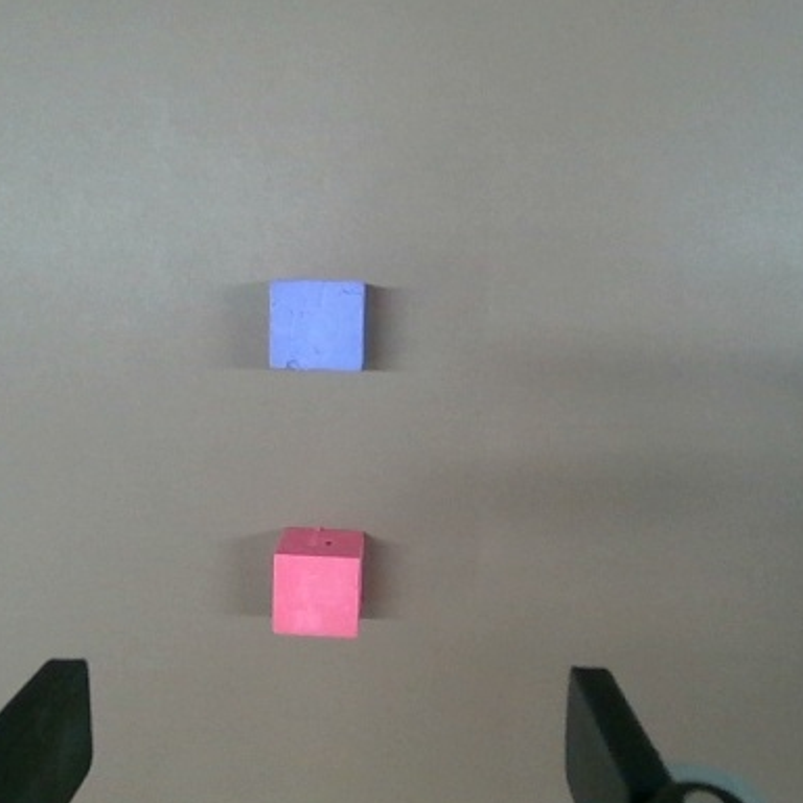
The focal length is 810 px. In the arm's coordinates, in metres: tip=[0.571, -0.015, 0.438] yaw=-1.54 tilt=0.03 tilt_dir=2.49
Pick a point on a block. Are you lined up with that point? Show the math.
Block: pixel (316, 563)
Spot straight below the gripper: (378, 424)
Error right in the image ≈ -0.043 m
Error up in the image ≈ -0.090 m
Image right, in the arm's axes = (cos(yaw), sin(yaw)) = (cos(-1.54), sin(-1.54)) = (0.031, -1.000)
Image up, in the arm's axes = (-sin(yaw), cos(yaw)) = (1.000, 0.031)
Move = error right × image right + error up × image up = -0.043 × (0.031, -1.000) + (-0.090) × (1.000, 0.031) = (-0.091, 0.040) m
New position = tip + move = (0.571, -0.015) + (-0.091, 0.040) = (0.480, 0.025) m
Length of the move = √((-0.091)² + 0.040²) = 0.099 m
Lined up (within 0.02 m)? 0.099 ≥ 0.02, so no
